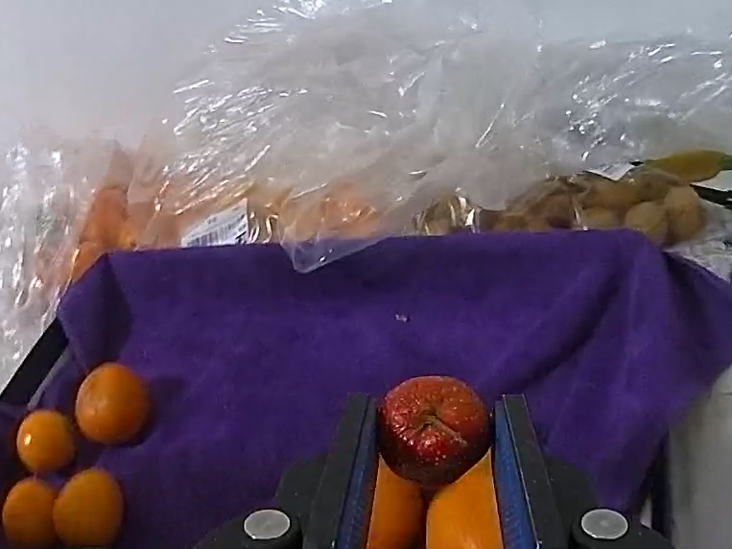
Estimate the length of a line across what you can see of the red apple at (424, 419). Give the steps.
Real size ≈ 2.2 cm
Opposite edges: (398, 385), (465, 471)
Apparent size = √((465 - 398)² + (471 - 385)²) = 109 px
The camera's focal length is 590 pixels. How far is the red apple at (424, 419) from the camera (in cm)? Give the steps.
Depth = focal length × real size / apparent size = 590 × 2.2 / 109 = 11.9 cm
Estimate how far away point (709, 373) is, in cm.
22.3
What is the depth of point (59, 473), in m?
0.241
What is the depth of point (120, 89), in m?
0.389
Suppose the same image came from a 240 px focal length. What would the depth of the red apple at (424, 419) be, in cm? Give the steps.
Depth = focal length × real size / apparent size = 240 × 2.2 / 109 = 4.8 cm
